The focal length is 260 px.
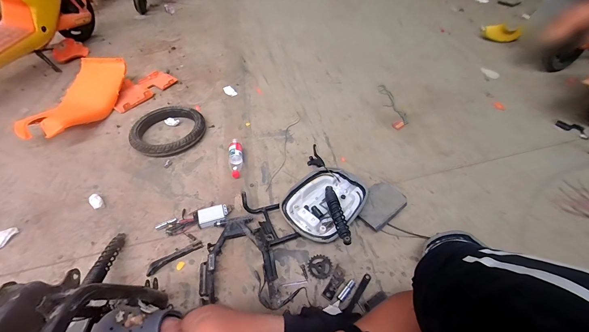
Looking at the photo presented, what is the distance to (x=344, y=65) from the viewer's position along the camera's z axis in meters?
1.712

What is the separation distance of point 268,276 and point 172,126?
38.03 inches

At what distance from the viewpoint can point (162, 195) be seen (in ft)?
3.632

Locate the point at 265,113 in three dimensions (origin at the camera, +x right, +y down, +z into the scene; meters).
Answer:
(-0.160, -0.291, 1.472)

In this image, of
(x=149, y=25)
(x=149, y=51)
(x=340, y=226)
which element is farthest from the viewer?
(x=149, y=25)

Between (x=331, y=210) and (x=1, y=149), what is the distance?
158.5 centimetres

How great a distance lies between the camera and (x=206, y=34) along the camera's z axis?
2135mm

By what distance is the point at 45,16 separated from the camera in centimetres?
166.2

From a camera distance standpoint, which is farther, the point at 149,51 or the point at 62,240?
the point at 149,51

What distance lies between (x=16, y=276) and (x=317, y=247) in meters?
1.022

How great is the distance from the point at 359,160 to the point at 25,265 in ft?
4.352

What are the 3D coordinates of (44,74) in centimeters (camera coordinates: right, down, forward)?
(-165.1, -60.5, 173.4)

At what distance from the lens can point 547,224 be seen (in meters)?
0.983

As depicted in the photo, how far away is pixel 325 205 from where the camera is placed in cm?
104.9

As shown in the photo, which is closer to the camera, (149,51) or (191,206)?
(191,206)

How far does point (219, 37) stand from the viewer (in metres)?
2.099

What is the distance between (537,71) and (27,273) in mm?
2408

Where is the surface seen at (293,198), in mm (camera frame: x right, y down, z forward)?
(-4, 133, 1075)

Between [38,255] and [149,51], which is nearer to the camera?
[38,255]

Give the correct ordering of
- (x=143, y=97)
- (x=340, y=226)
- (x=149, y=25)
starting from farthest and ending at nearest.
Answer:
(x=149, y=25), (x=143, y=97), (x=340, y=226)

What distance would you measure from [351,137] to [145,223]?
99.2 centimetres

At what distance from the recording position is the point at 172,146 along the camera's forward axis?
49.03 inches

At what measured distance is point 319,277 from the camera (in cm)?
89.3
